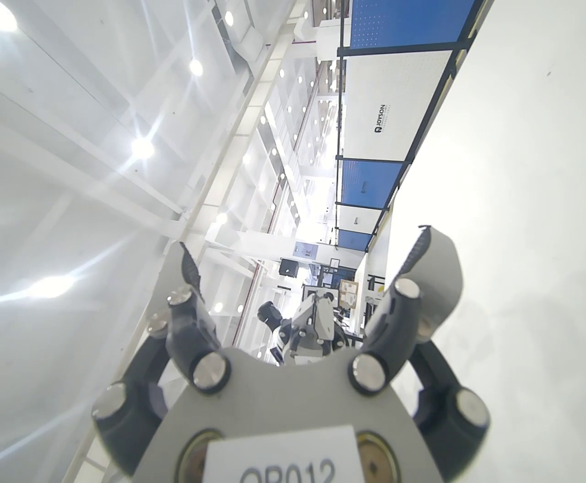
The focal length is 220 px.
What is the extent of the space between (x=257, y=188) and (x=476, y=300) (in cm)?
877.4

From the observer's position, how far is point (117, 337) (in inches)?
204.63

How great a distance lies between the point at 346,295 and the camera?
66.94 inches

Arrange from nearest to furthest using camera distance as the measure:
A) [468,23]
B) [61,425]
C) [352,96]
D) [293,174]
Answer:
[468,23] → [352,96] → [61,425] → [293,174]

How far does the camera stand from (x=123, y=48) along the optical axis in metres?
4.631

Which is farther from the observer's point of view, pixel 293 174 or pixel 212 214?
pixel 293 174

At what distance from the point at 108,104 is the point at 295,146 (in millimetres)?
6606

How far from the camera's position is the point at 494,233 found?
0.204 m

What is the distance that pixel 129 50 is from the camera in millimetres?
4740

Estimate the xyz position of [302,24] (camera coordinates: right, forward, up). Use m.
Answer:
(0.301, 8.568, 8.600)

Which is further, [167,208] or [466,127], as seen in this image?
[167,208]

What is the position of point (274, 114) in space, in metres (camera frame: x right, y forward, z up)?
(-0.832, 8.436, 4.782)

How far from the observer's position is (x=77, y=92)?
407.6 centimetres

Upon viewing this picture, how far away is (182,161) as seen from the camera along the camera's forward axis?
632.7cm

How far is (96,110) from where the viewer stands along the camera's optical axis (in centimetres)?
439.4

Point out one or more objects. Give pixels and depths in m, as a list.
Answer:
- counter (504, 136): 0.212 m

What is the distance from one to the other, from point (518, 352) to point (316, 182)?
954.3 centimetres

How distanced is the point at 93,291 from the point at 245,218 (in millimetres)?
4844
